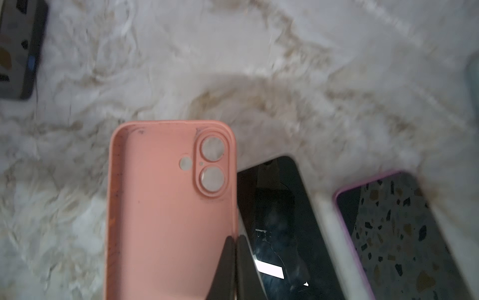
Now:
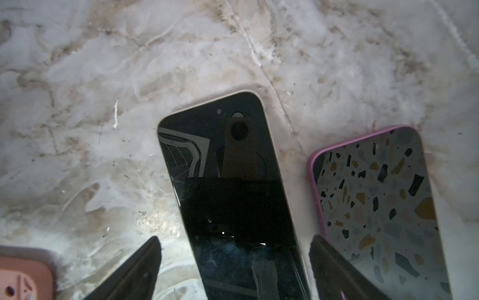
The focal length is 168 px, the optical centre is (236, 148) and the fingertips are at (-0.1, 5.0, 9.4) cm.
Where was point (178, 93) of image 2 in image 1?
[240, 156]
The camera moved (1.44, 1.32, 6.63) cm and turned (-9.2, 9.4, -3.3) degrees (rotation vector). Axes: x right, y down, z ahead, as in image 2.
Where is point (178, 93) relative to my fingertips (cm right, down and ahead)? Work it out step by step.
Match in image 1: (240, 156)
Lens distortion: small, but non-square pixels can throw off triangulation
Depth by eye ≈ 11.4 cm
Right of the camera ≈ -4.0 cm
Down from the camera ≈ -3.5 cm
From the fingertips = (right, down, depth) − fingertips = (-4.0, -3.5, 11.4) − (-0.1, 5.0, 9.4) = (-3.9, -8.5, 2.0) cm
Is that point where the fingertips would close? no
